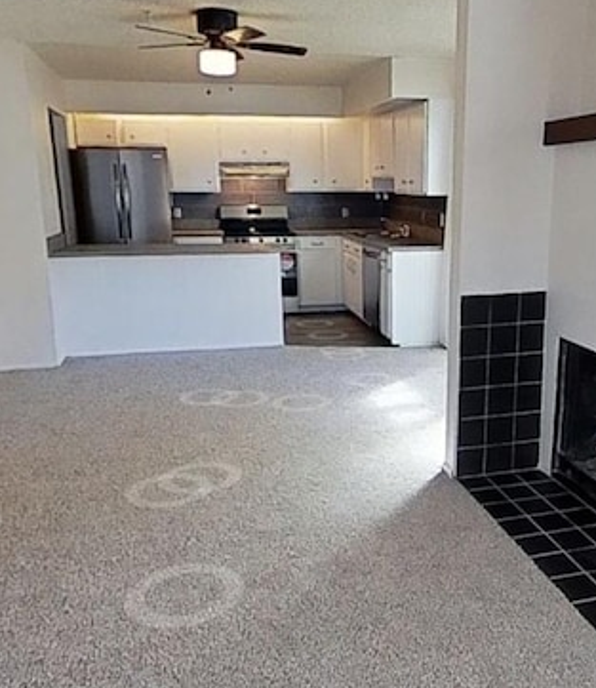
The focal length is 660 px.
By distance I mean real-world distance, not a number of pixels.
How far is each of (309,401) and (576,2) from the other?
2.72m

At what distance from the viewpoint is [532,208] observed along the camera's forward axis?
2.90 meters

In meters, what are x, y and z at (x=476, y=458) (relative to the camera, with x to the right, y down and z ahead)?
(0.89, 0.55, 3.15)

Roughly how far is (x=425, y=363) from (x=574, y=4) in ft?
9.51

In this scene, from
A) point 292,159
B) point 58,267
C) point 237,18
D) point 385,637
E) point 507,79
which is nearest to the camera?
point 385,637

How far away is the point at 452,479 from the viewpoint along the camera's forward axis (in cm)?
316

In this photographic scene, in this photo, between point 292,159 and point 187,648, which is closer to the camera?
point 187,648

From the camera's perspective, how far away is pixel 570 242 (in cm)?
279

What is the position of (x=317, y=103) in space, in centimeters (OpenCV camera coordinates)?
(23, -254, 676)

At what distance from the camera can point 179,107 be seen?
6.60 meters

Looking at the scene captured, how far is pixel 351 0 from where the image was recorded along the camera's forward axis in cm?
355

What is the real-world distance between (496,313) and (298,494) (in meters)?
1.24

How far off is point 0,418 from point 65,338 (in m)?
1.34

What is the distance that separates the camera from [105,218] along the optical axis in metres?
6.19

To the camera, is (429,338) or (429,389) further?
(429,338)

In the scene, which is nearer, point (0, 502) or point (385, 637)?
point (385, 637)

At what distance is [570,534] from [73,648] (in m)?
1.86

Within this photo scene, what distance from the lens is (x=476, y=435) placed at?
3.12 meters

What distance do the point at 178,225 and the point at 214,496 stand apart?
484 cm

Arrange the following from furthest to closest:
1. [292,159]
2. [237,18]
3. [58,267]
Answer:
1. [292,159]
2. [58,267]
3. [237,18]

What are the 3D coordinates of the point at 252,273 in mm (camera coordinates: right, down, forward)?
(-349, -611, 5560)

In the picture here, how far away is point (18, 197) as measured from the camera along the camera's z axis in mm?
4922

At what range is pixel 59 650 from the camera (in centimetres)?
220
